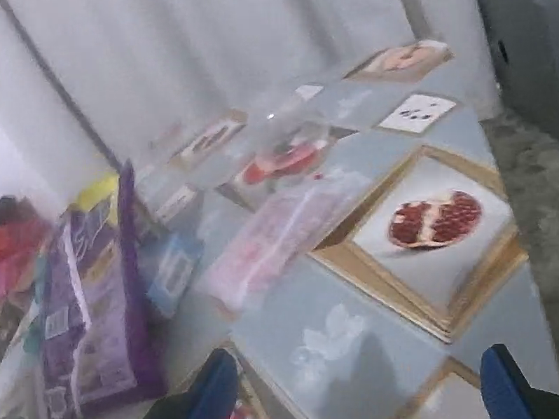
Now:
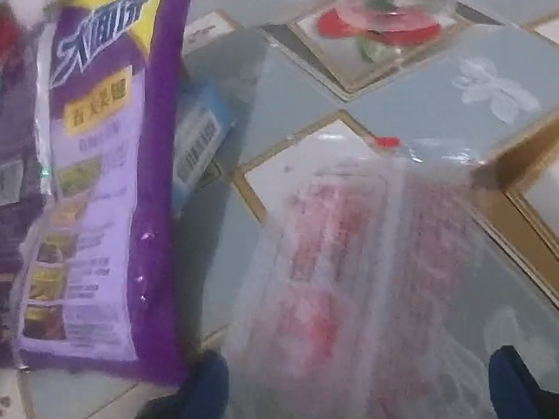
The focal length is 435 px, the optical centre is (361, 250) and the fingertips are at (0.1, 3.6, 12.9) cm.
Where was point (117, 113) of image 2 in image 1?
[112, 266]
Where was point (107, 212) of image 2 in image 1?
[114, 317]
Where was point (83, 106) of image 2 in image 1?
[95, 267]
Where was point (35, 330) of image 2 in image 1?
[87, 390]
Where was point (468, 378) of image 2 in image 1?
[318, 346]
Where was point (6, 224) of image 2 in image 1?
[63, 345]
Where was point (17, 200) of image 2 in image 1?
[67, 329]
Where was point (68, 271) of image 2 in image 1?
[99, 353]
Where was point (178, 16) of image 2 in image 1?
[128, 206]
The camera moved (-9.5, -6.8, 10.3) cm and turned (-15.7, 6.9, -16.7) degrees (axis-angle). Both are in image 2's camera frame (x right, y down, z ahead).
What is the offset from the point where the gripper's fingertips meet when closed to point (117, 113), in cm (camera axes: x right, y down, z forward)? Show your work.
Match in image 1: (112, 266)
Lens distortion: too large to triangulate
Depth ≈ 16.0 cm
Right of the camera ≈ -10.6 cm
Down from the camera ≈ -5.9 cm
Offset = (right, down, depth) − fingertips = (-10.6, -5.9, 16.0) − (0.1, 3.6, 12.9) = (-10.7, -9.5, 3.1) cm
Would the fingertips close on that exact spot? no
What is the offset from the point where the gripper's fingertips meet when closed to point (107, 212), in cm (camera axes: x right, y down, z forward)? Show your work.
Match in image 1: (114, 317)
Lens distortion: large, but it has little effect on this depth
Without the rotation = (114, 317) rotated by (15.7, -6.9, 16.7) degrees = (42, 109)
Parallax in y = 109 − 212 = -103 px
Pixels from centre = 109 − 250 = -141 px
Depth = (focal length × move down − pixels from centre × move ahead) ÷ parallax = (435 × (-6.8) − (-141) × 10.3) ÷ (-103) = (-2958 − (-1452.3)) ÷ (-103) = -1505.7 ÷ (-103) = 14.6 cm
Right of the camera ≈ -9.8 cm
Down from the camera ≈ -1.5 cm
Offset = (right, down, depth) − fingertips = (-9.8, -1.5, 14.6) − (0.1, 3.6, 12.9) = (-9.9, -5.1, 1.7) cm
Would the fingertips close on that exact spot? no
